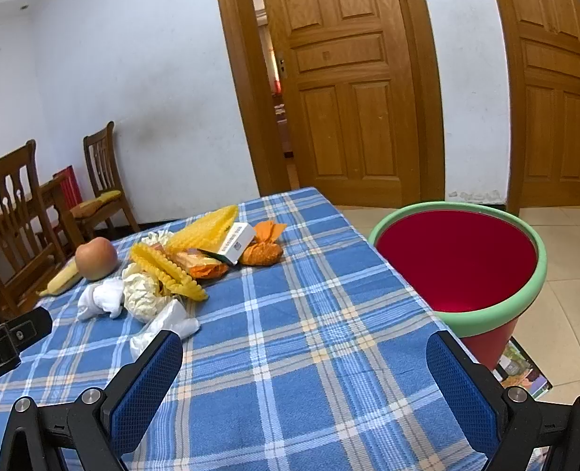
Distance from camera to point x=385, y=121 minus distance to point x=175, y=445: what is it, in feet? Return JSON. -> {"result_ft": 4.2}
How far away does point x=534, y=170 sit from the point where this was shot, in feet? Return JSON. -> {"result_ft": 4.1}
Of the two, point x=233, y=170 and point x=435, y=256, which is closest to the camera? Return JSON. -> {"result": "point x=435, y=256"}
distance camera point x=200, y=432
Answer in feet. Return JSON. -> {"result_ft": 0.5}
